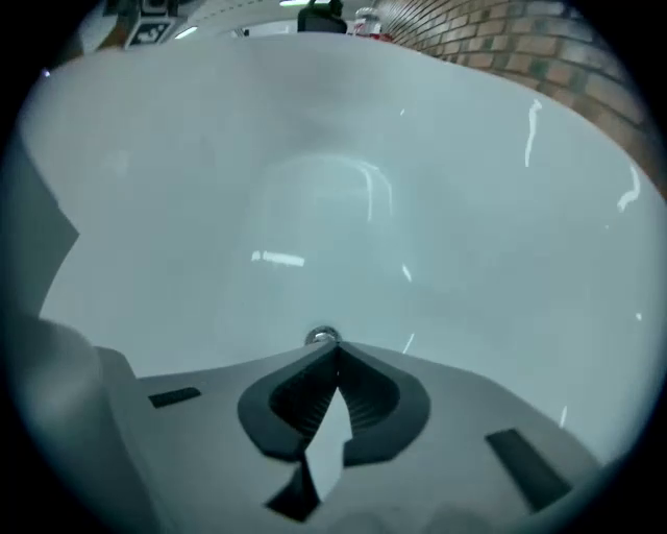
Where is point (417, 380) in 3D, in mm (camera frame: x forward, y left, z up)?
(53, -35, -49)

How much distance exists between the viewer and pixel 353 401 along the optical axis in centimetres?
8.5

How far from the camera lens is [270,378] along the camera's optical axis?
0.184ft

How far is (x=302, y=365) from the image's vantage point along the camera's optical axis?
0.071 m

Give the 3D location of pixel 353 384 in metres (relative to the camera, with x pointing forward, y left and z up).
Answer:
(0.084, -0.012, -0.075)

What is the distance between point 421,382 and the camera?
0.051 metres

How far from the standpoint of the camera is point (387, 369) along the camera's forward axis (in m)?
0.064

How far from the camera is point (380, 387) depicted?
6.2 centimetres

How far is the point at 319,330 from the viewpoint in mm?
309

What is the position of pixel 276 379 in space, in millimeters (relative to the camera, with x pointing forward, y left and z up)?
(56, 25, -49)

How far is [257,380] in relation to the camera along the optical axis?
0.174ft

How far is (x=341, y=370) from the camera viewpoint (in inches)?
3.74
